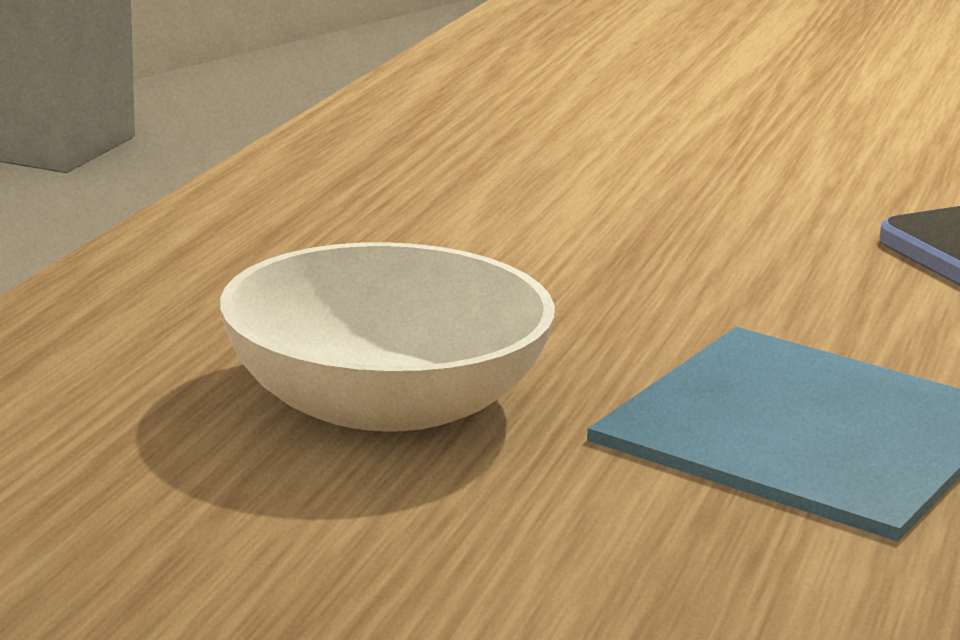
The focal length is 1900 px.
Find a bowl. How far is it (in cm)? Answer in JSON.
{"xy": [386, 328], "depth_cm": 55.5}
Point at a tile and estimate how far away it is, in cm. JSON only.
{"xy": [799, 430], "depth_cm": 51.4}
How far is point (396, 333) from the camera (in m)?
0.554
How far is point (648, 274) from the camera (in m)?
0.626
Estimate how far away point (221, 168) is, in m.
0.707
